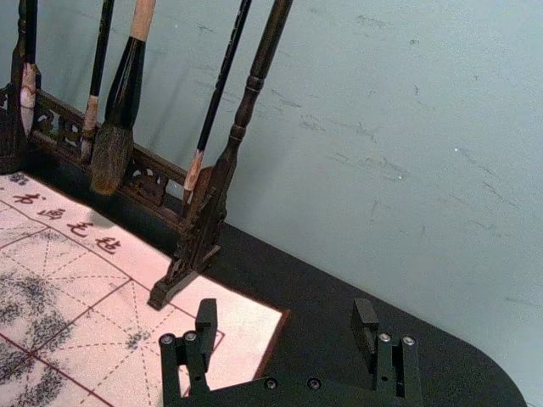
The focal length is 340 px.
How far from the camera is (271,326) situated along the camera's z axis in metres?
0.31

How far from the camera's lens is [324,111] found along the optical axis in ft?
1.23

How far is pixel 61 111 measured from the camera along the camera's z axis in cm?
33.2

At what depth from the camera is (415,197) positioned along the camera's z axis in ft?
1.23

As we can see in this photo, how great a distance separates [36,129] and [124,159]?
140 millimetres

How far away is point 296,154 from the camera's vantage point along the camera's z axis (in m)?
0.40

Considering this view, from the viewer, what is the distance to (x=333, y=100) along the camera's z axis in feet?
1.21

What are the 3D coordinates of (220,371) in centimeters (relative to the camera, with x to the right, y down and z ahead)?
(-3.8, 13.1, 25.9)

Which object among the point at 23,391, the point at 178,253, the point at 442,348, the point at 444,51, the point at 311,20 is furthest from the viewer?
the point at 442,348

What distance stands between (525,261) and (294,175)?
0.27 meters

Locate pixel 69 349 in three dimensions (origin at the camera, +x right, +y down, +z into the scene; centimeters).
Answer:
(-14.0, 10.2, 23.1)

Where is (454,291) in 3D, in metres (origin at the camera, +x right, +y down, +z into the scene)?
(0.220, 0.104, 0.394)

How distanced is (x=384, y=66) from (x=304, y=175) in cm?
14.6

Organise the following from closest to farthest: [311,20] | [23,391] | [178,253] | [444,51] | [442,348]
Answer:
[23,391]
[178,253]
[444,51]
[311,20]
[442,348]

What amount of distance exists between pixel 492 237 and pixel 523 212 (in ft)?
0.13

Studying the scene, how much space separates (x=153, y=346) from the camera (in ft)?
0.84

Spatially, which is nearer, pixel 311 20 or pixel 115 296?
pixel 115 296

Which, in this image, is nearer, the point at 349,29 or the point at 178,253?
the point at 178,253

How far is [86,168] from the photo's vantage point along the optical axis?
0.33 metres

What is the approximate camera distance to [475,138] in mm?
340

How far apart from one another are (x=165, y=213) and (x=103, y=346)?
0.405ft

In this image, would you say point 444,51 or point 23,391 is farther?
point 444,51

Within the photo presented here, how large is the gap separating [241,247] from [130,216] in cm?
13.5
